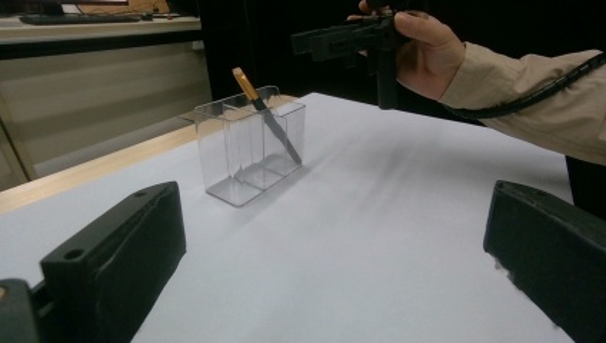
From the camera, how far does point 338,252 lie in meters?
0.284

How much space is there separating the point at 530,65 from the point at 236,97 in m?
0.331

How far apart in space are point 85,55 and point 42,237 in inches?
52.81

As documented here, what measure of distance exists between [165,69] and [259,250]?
166.1 cm

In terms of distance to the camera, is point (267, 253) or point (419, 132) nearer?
point (267, 253)

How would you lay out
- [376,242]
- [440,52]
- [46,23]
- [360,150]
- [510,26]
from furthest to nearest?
[46,23] > [510,26] > [360,150] > [440,52] > [376,242]

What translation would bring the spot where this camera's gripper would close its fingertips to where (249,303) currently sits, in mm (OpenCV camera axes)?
(-50, 94, 120)

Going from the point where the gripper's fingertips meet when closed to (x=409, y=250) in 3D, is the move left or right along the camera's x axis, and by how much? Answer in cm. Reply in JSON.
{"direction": "right", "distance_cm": 9.0}

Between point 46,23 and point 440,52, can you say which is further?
point 46,23

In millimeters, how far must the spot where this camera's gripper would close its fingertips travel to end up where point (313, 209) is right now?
230

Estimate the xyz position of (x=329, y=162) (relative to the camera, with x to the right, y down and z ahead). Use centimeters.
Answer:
(3.9, -1.2, 43.8)

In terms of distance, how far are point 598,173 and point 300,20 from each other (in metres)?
0.967

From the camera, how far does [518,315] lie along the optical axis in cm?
23.1

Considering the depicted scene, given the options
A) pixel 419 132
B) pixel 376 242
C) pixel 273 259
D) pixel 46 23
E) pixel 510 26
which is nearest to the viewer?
pixel 273 259

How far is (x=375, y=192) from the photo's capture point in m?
0.374

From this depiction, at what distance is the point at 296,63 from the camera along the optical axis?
1219 mm

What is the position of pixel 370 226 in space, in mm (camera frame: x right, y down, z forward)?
(71, 57, 317)

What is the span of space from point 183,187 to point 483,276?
324 millimetres

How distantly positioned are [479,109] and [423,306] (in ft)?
0.779

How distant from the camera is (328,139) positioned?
50.7cm

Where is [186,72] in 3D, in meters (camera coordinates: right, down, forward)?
(-0.667, -0.571, 1.785)

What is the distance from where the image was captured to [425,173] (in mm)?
418

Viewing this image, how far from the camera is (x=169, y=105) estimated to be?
1.746m

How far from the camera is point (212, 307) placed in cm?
22.8

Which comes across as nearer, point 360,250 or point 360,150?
point 360,250

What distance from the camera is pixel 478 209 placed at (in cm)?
35.0

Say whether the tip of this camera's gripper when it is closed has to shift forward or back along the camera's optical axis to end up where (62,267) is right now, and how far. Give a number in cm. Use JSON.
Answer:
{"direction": "back", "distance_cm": 6.2}
